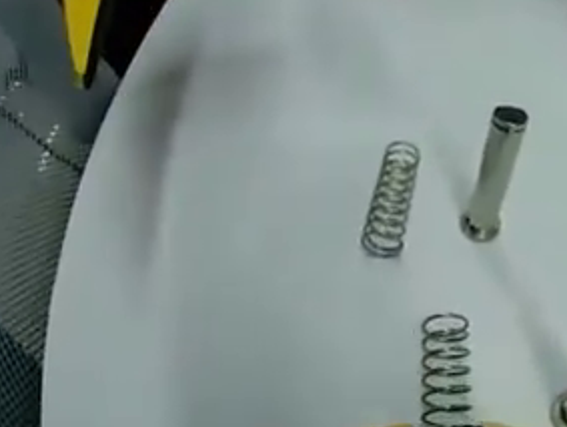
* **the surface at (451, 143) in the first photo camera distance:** 19.3cm
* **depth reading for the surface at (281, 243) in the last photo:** 17.0cm
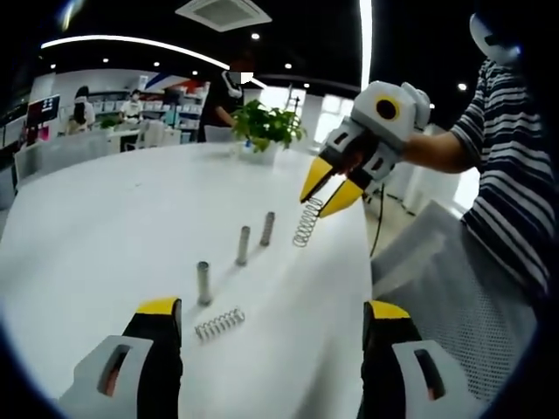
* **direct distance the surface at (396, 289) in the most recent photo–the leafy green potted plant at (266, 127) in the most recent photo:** 85.1cm
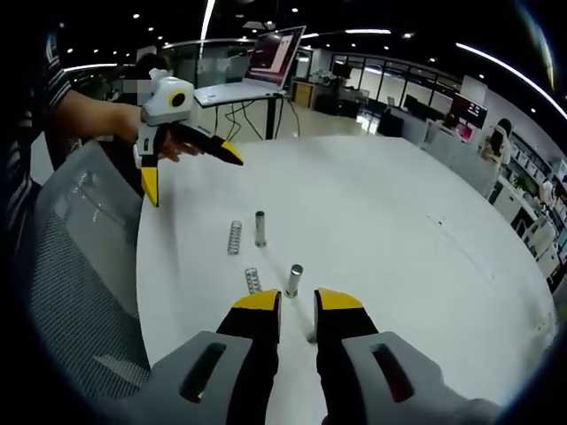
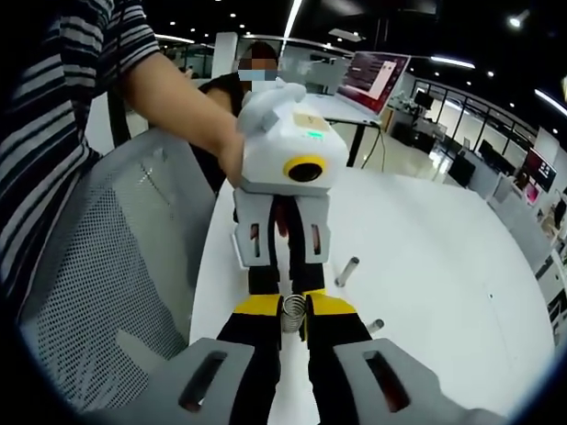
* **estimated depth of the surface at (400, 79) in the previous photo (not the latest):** 334.5cm
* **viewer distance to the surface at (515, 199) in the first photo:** 16.3cm
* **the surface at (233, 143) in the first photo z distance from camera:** 21.9cm
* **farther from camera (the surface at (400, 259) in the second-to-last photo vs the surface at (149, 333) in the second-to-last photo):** the surface at (400, 259) in the second-to-last photo
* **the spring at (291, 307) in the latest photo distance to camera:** 11.7cm
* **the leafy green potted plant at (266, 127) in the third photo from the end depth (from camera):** 83.6cm
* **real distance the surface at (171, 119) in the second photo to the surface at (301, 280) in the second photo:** 419.7cm
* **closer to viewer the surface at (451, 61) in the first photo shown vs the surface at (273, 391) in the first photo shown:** the surface at (273, 391) in the first photo shown
